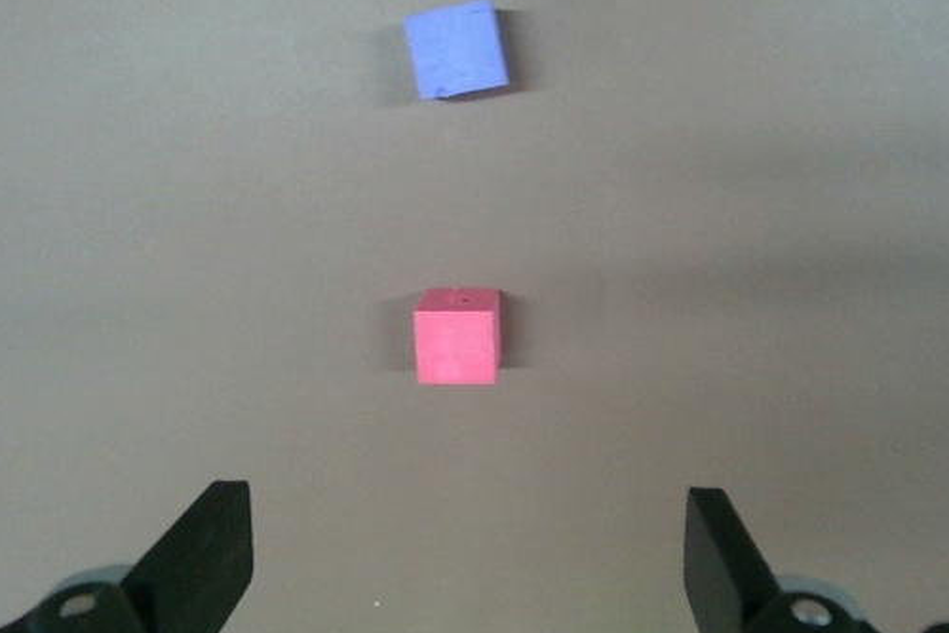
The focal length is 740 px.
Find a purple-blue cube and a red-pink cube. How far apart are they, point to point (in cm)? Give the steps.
Purple-blue cube: at (457, 38), depth ≈ 51.1 cm
Red-pink cube: at (457, 320), depth ≈ 55.7 cm
Gap in the image plane ≈ 19.9 cm
Depth gap = 55.7 - 51.1 = 4.6 cm
Straight-line distance = √(gap in the image plane² + depth gap²) = √(19.9² + 4.6²) = 20.4 cm
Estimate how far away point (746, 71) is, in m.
0.562
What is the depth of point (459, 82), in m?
0.517
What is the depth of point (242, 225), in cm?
60.8
